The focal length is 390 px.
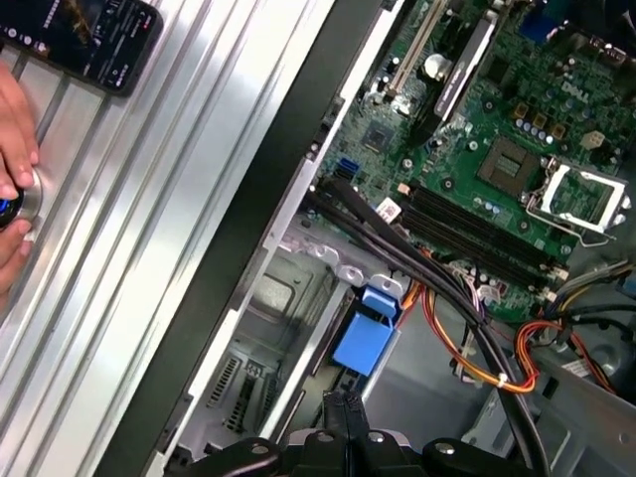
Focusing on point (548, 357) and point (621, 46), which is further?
point (548, 357)

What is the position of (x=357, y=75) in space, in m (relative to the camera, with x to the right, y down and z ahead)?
(0.018, -0.076, 0.177)

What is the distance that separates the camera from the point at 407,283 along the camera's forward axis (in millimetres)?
308

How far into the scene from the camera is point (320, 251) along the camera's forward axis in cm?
19.0

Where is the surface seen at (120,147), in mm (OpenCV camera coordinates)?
(-171, -83, 338)

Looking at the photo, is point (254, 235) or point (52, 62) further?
point (52, 62)

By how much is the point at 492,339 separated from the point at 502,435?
0.088m

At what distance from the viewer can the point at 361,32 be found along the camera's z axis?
0.170 metres

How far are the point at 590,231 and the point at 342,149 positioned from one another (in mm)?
217

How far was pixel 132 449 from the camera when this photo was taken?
0.174m

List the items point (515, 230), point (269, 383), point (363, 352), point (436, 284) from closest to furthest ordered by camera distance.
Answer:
point (363, 352)
point (436, 284)
point (269, 383)
point (515, 230)

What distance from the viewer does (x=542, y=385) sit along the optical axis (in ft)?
0.983

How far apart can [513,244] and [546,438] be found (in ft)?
0.484

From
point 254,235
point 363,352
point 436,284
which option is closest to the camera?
point 254,235

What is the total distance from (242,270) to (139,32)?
0.864ft

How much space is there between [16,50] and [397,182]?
34.1 cm

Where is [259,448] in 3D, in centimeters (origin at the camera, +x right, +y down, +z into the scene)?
(-1.6, 5.5, 10.5)

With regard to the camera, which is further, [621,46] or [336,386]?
[621,46]

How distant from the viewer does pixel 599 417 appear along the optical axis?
0.241m

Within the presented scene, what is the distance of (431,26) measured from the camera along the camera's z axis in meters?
0.313

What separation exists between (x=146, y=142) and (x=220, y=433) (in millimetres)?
246

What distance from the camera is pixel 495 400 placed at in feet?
0.975

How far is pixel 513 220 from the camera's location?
0.335 metres
